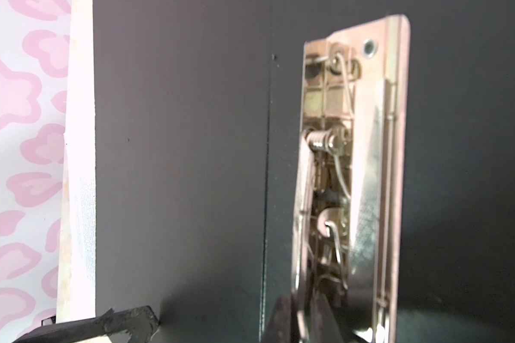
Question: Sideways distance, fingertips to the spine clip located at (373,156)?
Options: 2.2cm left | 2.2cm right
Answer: 2.2cm right

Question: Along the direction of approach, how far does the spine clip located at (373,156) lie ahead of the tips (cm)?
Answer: 1.0cm

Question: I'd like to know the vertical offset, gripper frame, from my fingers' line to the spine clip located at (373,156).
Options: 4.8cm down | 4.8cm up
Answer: 4.8cm up

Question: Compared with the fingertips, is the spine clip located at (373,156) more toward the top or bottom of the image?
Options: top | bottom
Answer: top

